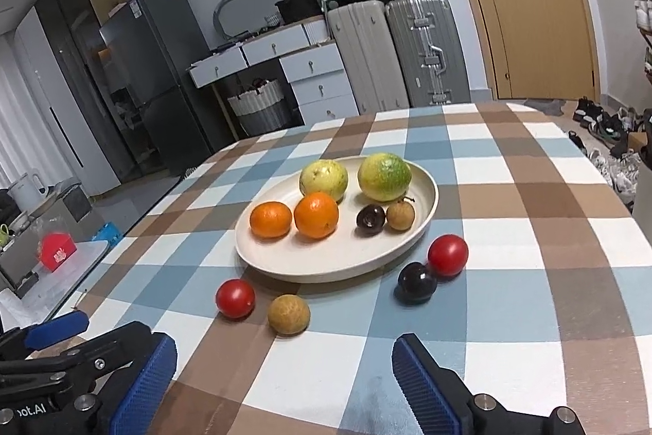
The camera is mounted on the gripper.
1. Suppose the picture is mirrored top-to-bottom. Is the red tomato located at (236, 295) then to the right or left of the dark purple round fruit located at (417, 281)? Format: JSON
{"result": "left"}
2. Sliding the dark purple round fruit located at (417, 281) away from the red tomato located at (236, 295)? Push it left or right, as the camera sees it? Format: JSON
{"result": "right"}
